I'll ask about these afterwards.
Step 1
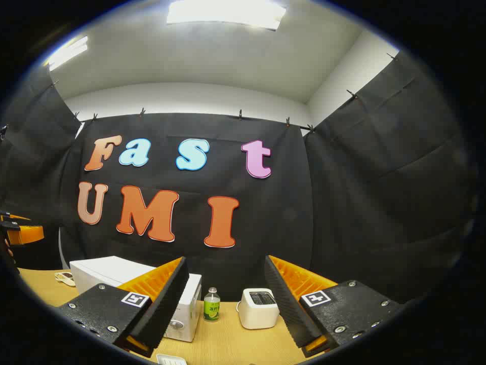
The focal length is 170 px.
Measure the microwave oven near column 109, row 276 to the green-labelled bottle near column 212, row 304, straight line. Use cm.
38.4 centimetres.
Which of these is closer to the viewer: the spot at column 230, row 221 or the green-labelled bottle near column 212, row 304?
The green-labelled bottle near column 212, row 304.
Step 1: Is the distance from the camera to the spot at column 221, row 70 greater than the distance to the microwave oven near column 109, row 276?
Yes.
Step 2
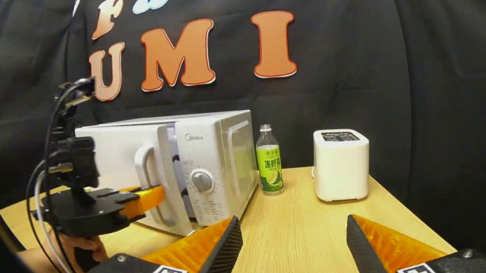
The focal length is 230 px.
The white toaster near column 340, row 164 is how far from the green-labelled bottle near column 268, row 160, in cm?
19.2 centimetres.
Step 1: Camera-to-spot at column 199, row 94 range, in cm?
182.7 centimetres.
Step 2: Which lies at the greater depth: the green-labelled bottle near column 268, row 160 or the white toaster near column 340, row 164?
The green-labelled bottle.
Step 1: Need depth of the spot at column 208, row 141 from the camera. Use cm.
93.6 centimetres.
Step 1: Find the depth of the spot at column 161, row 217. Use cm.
72.7 centimetres.
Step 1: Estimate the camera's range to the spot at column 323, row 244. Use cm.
73.7 centimetres.
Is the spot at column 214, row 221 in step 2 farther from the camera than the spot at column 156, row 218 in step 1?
No.
